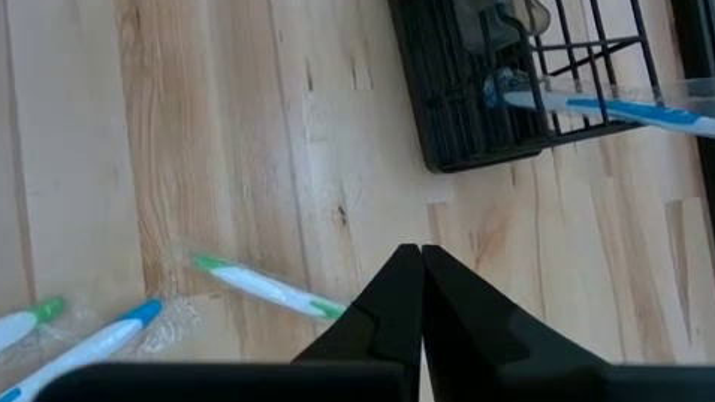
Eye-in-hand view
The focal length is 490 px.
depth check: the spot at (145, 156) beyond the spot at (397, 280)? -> Yes.
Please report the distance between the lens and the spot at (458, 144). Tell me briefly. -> About 26.9 cm.
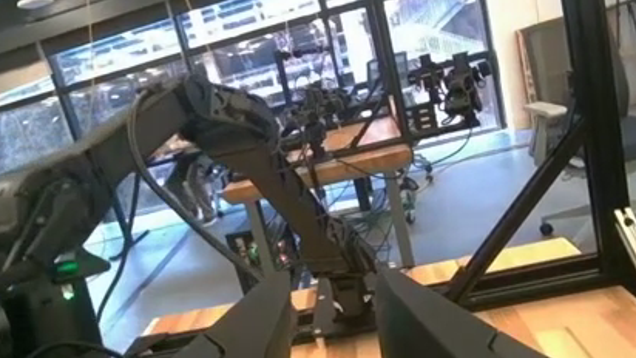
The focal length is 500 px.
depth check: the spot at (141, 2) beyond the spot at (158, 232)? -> No.
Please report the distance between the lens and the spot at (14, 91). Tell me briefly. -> About 433.2 cm.
